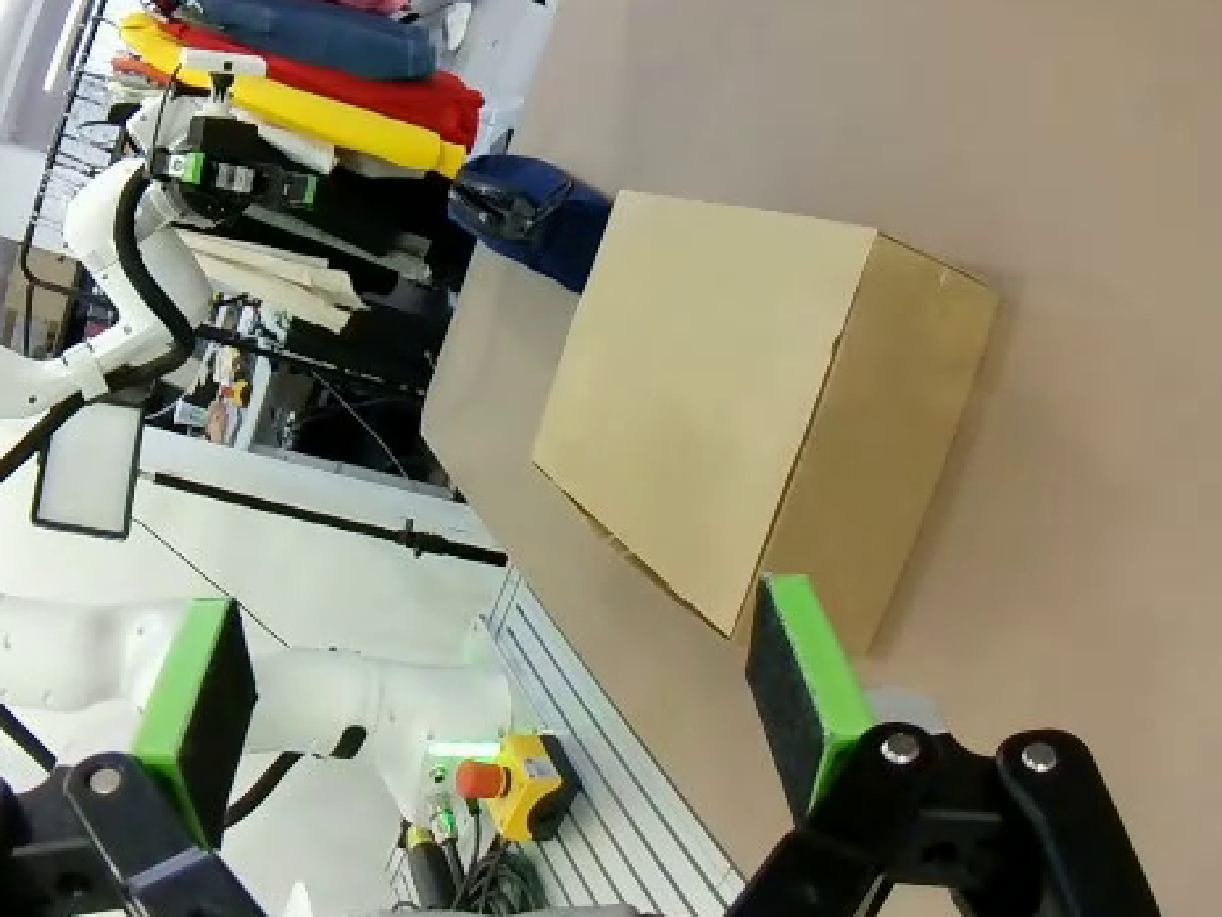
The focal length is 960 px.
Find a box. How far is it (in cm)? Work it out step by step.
Pixel: (765, 378)
Edges: (682, 600), (820, 221)
Apparent size = sqrt((820 - 682)^2 + (600 - 221)^2) = 403 px
True size: about 18.0 cm
Depth = focal length * true size / apparent size = 960 * 18.0 / 403 = 42.9 cm
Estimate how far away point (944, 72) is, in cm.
45.2
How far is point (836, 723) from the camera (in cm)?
10.0
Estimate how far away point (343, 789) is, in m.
1.268
